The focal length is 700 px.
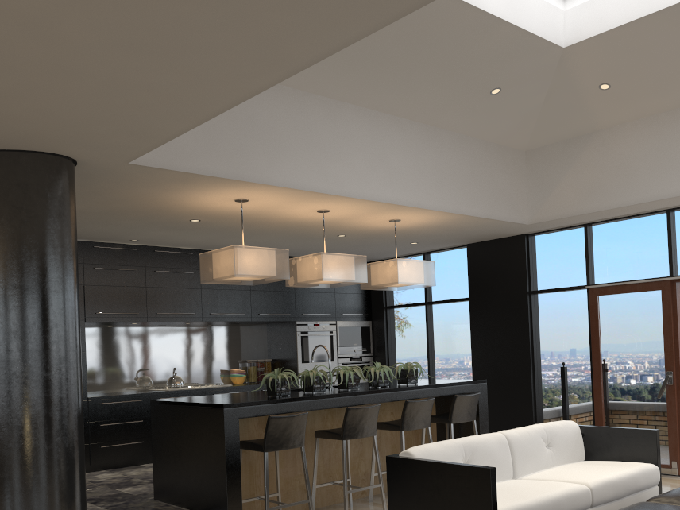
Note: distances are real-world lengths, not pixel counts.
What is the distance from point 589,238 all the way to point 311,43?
18.7 feet

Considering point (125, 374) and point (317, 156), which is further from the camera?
point (125, 374)

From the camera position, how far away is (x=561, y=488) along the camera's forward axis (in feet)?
13.8

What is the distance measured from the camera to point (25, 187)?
441 cm

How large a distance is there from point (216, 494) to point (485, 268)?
501 cm

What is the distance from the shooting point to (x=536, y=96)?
22.7 feet

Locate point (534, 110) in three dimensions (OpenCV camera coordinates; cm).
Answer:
(192, -142, 715)

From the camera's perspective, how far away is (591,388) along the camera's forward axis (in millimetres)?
7778

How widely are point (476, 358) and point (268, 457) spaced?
152 inches

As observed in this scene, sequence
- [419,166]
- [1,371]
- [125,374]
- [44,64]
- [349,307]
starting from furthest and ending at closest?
[349,307]
[125,374]
[419,166]
[1,371]
[44,64]

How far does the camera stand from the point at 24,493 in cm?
414

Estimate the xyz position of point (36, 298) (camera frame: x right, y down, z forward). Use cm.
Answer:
(-187, 27, 434)

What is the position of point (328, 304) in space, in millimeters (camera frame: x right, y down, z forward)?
(-162, 701, 9865)

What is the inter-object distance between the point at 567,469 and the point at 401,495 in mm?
1432

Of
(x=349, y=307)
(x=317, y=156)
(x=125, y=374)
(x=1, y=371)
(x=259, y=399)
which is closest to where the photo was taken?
(x=1, y=371)

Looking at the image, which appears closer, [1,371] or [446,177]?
[1,371]

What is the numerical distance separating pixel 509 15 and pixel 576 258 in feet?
10.9

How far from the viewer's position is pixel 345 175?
20.1ft

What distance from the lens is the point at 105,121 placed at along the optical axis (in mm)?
3995

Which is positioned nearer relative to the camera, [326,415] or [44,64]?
[44,64]

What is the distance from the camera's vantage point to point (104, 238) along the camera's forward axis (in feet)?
25.1

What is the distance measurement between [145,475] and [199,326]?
2.60 m

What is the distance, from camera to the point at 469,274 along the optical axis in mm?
9077
